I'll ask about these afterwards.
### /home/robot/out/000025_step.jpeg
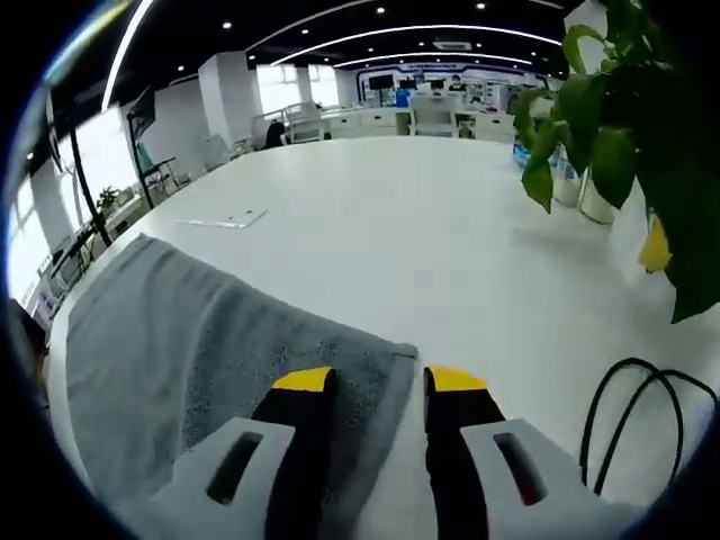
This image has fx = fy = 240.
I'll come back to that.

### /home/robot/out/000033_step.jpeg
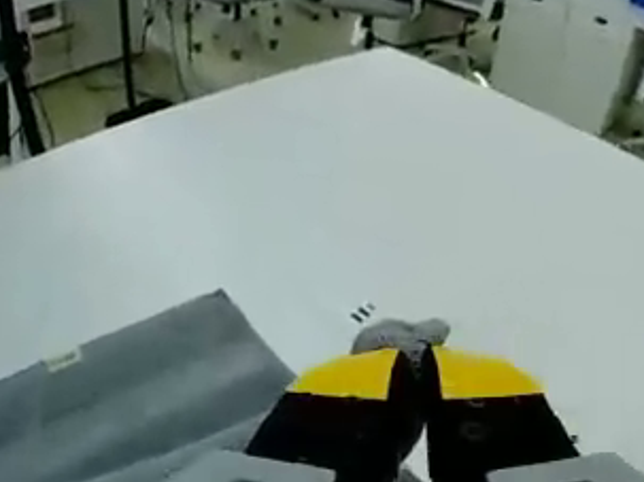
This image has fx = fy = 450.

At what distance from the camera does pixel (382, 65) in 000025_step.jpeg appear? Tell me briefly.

Depth: 5.13 meters.

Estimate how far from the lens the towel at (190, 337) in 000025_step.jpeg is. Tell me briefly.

Approximately 0.16 meters.

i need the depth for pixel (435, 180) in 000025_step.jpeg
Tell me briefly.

Estimated at 0.36 meters.

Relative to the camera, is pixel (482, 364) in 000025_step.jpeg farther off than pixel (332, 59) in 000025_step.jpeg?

no

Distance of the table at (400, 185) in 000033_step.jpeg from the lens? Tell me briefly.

The camera is 0.58 meters from the table at (400, 185) in 000033_step.jpeg.

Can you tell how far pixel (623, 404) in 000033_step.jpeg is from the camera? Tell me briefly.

Estimated at 0.33 meters.

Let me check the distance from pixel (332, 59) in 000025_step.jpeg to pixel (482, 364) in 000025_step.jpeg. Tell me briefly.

Best guess: 8.05 meters.

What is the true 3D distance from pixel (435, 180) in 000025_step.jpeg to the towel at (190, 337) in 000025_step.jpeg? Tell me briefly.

Looks like 0.39 meters.

